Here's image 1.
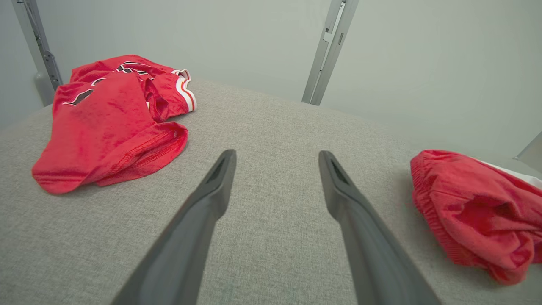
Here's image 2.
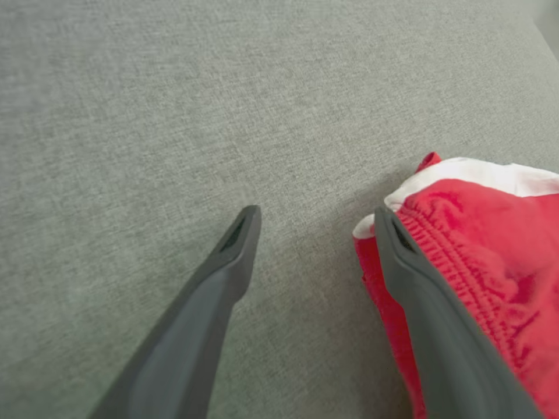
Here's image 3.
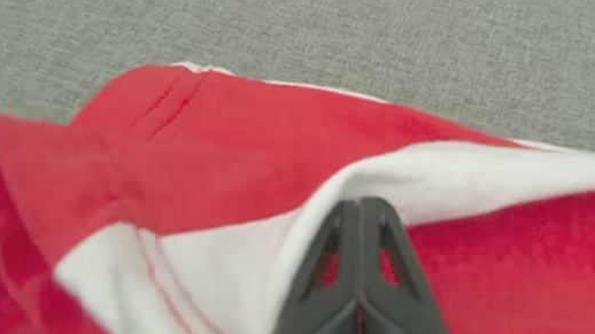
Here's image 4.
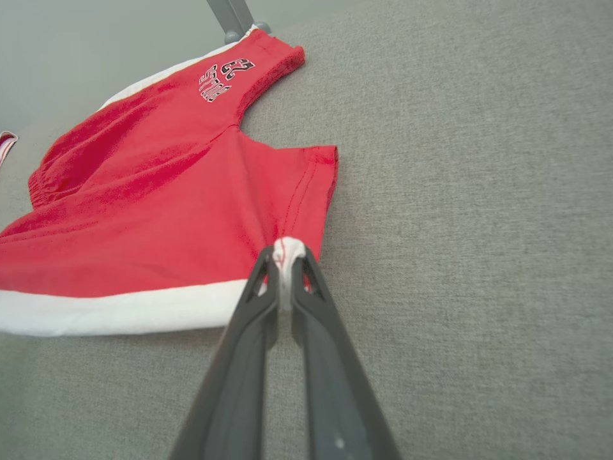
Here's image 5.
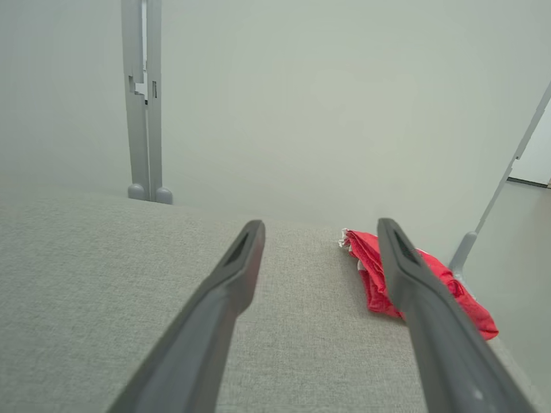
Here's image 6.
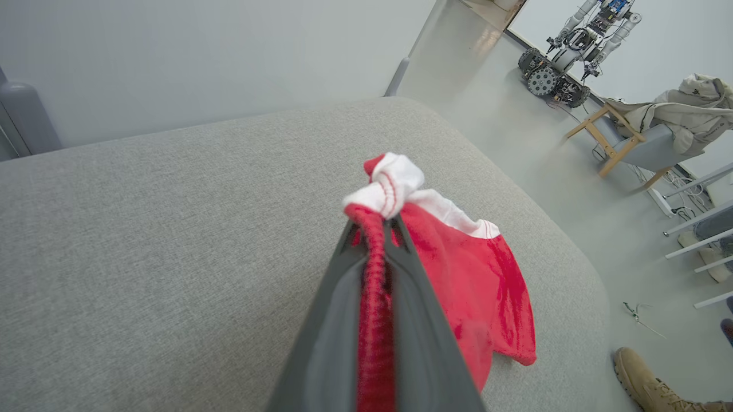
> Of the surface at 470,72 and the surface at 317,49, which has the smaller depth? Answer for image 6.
The surface at 317,49.
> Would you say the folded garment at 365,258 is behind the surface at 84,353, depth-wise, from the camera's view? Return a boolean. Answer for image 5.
True
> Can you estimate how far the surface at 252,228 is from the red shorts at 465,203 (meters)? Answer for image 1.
Roughly 0.208 m.
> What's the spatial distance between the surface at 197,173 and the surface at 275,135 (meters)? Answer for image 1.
Roughly 0.131 m.
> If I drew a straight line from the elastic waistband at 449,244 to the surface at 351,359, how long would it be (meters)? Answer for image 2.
Roughly 0.066 m.
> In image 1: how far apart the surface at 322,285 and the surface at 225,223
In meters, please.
Roughly 0.098 m.
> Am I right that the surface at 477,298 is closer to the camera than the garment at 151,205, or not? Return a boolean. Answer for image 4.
True
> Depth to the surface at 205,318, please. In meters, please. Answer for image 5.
Roughly 0.070 m.
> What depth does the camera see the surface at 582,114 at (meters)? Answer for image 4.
Roughly 0.190 m.
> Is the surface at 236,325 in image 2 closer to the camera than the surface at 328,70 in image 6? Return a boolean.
True
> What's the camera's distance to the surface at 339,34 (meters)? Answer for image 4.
Roughly 0.306 m.
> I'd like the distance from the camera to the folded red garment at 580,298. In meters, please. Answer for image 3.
Roughly 0.113 m.
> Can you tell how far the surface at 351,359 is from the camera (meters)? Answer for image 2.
Roughly 0.124 m.
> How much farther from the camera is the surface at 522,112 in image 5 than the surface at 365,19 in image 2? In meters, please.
0.501 m.
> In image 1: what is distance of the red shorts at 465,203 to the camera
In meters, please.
Roughly 0.194 m.
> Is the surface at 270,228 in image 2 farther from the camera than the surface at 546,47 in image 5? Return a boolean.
False
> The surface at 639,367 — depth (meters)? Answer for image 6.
Roughly 0.754 m.
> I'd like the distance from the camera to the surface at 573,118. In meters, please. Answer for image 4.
Roughly 0.191 m.
